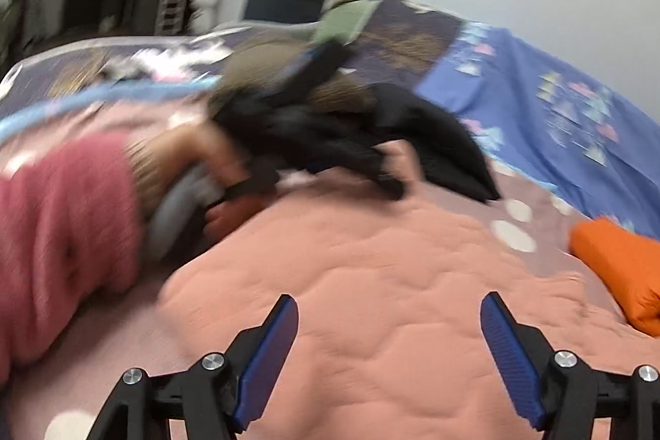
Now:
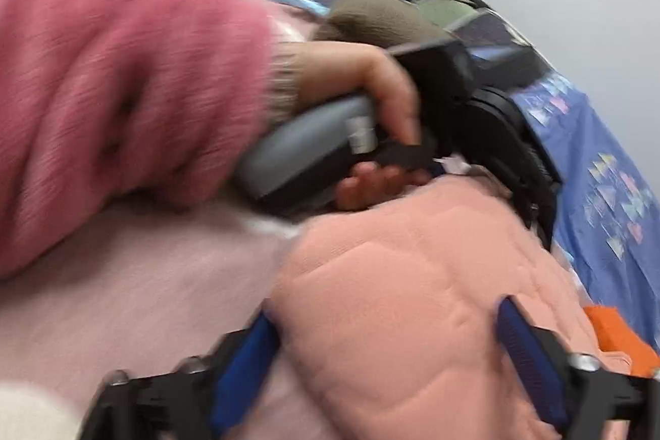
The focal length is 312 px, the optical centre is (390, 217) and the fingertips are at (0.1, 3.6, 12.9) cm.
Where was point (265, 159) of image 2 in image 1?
[154, 236]
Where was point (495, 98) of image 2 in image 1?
[288, 116]
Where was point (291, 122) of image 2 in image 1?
[161, 204]
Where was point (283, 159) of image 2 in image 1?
[163, 232]
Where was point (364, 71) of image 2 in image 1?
[189, 145]
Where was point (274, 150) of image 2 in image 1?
[157, 228]
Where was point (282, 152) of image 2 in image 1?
[161, 228]
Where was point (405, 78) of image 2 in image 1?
[218, 135]
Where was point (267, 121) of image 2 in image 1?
[148, 209]
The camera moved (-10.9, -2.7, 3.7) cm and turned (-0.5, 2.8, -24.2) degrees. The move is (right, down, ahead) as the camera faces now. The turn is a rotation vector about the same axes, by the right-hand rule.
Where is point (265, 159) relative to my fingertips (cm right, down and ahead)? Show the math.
Match in image 1: (154, 236)
Lens distortion: too large to triangulate
Depth by eye ≈ 12.9 cm
Right of the camera ≈ -5.6 cm
Down from the camera ≈ -2.6 cm
Offset = (right, down, depth) − fingertips = (-5.6, -2.6, 12.9) − (0.1, 3.6, 12.9) = (-5.7, -6.2, 0.0) cm
Between the fingers? no
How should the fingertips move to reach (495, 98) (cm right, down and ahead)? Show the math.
Match in image 1: (288, 116)
Lens distortion: too large to triangulate
Depth by eye ≈ 15.8 cm
Right of the camera ≈ 5.8 cm
Down from the camera ≈ -6.7 cm
Offset = (right, down, depth) − fingertips = (5.8, -6.7, 15.8) − (0.1, 3.6, 12.9) = (5.7, -10.3, 2.9) cm
Between the fingers? no
